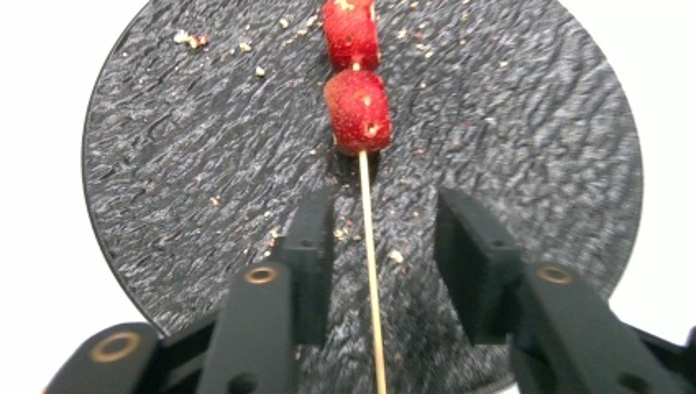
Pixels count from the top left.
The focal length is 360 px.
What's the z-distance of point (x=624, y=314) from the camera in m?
Approx. 0.134 meters.
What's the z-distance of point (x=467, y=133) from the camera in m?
Approx. 0.149 meters.
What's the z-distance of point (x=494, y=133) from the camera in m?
Approx. 0.149 meters.
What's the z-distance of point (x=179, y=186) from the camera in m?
Approx. 0.127 meters.
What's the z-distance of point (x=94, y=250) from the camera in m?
Approx. 0.133 meters.
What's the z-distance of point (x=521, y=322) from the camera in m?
Approx. 0.068 meters.
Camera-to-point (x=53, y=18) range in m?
Approx. 0.172 meters.
